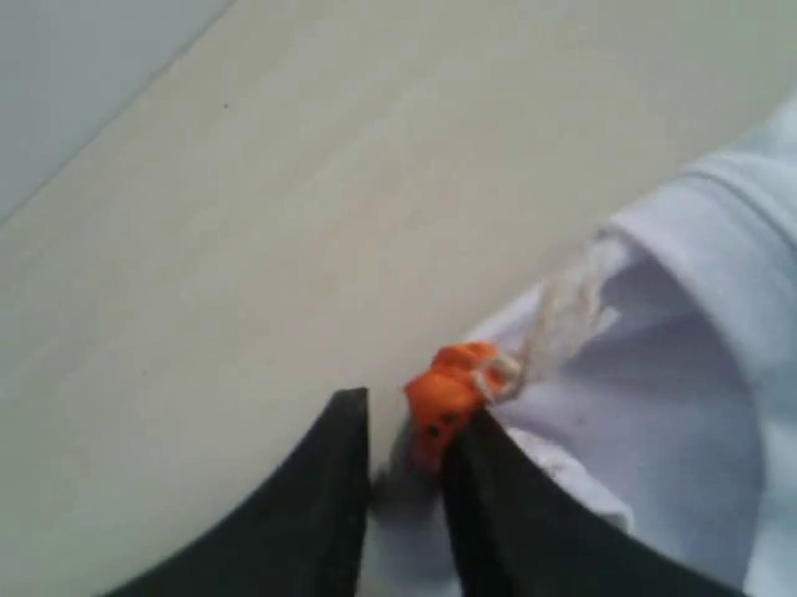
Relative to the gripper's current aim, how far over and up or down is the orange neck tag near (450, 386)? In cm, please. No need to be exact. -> right by 1 cm; up by 2 cm
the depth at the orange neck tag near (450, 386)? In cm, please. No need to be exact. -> 10 cm
